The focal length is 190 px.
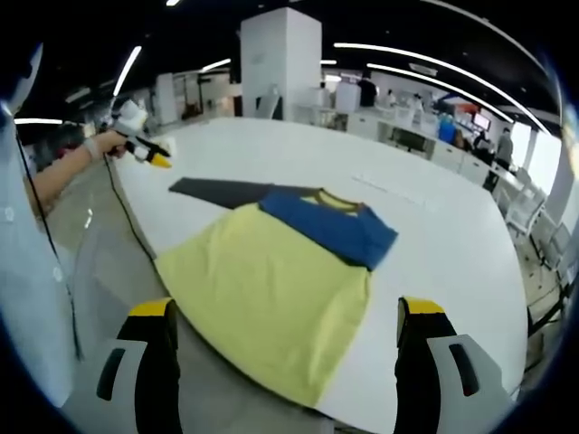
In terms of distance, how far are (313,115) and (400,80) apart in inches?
174.09

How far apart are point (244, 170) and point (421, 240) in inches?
22.59

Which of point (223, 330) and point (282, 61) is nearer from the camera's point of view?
point (223, 330)

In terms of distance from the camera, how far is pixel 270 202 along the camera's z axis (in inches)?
18.53

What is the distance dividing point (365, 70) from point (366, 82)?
2299 mm

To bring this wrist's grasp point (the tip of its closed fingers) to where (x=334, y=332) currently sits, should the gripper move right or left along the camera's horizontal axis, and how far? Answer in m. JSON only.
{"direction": "right", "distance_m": 0.055}

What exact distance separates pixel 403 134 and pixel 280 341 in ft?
11.40

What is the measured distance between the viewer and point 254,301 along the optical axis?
27.1 cm

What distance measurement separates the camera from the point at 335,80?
4534 mm

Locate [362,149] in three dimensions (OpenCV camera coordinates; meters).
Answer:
(0.376, -0.337, 0.854)

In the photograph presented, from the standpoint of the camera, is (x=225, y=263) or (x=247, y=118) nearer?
(x=225, y=263)

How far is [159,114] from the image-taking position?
4.28 metres

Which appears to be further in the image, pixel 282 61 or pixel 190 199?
pixel 282 61

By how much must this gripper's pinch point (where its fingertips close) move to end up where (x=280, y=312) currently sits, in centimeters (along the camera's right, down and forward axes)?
(-1.9, 8.4, 13.0)

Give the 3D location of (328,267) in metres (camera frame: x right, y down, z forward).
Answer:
(0.075, 0.087, 0.323)

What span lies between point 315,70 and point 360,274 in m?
3.54

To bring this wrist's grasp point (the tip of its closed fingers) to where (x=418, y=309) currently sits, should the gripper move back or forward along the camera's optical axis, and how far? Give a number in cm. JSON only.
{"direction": "back", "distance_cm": 5.3}

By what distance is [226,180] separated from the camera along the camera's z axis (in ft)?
1.90

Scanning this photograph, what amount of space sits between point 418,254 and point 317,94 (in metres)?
2.67

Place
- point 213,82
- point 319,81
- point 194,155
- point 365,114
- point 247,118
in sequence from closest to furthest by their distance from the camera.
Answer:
1. point 194,155
2. point 247,118
3. point 365,114
4. point 319,81
5. point 213,82

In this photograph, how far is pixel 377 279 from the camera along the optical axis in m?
0.30

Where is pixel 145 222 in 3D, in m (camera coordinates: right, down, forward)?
(-0.377, 0.014, 0.413)

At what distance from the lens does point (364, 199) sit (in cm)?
50.0

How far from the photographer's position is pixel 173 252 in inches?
13.31

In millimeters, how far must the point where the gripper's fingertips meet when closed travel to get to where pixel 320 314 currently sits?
152

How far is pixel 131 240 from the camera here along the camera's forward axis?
359 mm

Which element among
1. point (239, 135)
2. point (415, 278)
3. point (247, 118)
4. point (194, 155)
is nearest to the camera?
point (415, 278)
